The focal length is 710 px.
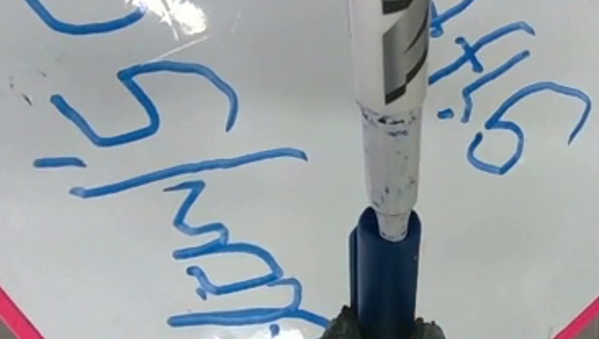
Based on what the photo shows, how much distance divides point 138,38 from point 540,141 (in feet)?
0.54

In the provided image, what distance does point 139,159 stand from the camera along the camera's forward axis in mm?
247

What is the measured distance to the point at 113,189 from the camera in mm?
244

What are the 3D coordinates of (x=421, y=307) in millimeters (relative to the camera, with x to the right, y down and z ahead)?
(49, 55, 275)

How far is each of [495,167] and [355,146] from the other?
6.2cm

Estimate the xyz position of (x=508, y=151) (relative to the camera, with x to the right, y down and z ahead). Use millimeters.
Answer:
(87, -8, 289)

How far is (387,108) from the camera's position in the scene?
0.306 ft

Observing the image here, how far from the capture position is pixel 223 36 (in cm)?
25.7

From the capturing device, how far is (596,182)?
0.30 m

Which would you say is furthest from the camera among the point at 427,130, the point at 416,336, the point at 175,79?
the point at 427,130

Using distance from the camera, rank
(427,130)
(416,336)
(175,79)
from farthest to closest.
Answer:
(427,130) > (175,79) > (416,336)

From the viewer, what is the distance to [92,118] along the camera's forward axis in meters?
0.24

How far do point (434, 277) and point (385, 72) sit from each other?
0.20 metres

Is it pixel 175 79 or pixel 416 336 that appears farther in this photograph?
pixel 175 79

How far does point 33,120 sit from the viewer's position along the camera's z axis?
0.24 meters

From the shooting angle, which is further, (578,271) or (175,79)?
(578,271)

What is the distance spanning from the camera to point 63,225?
0.24 m

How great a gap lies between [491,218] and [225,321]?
0.12 m

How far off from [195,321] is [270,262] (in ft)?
0.11

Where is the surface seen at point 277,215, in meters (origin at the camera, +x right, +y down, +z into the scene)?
(-0.007, 0.017, 0.260)

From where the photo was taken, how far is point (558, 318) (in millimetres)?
293
